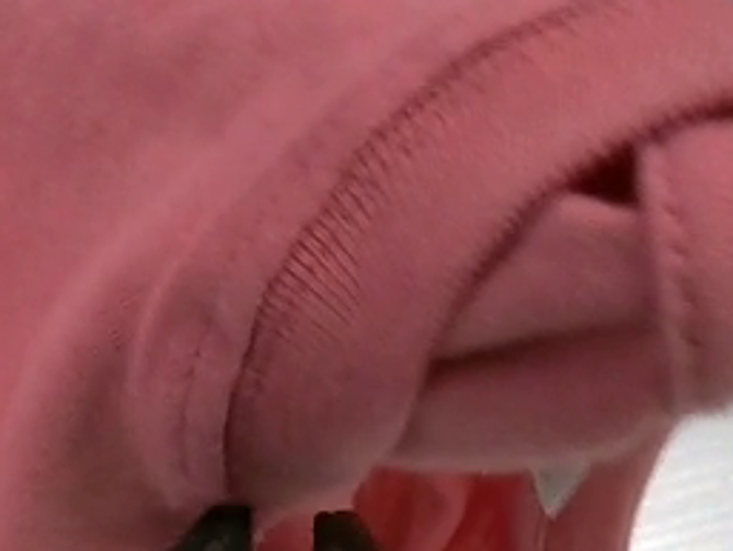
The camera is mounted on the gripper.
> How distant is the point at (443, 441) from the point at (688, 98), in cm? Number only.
4.1
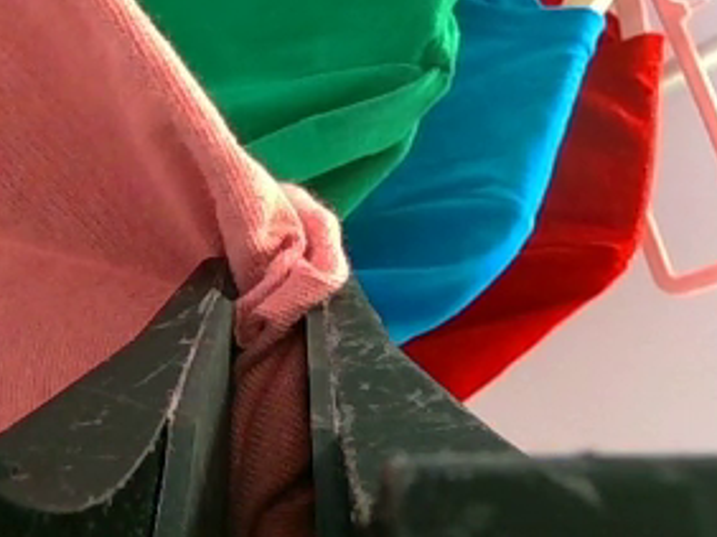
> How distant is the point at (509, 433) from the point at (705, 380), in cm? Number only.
15.7
